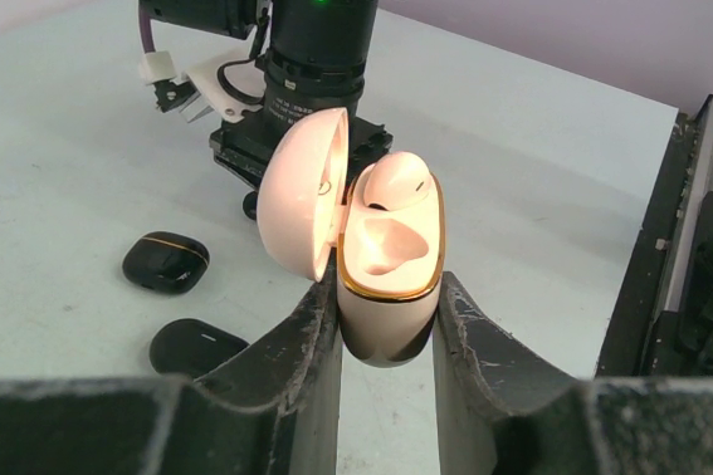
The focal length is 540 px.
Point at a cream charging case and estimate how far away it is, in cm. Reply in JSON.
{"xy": [389, 241], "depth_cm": 11.8}
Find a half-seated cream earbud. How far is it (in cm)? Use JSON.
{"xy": [400, 177], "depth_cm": 12.6}
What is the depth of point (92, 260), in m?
0.386
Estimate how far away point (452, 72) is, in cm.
63.8
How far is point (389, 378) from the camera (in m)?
0.343
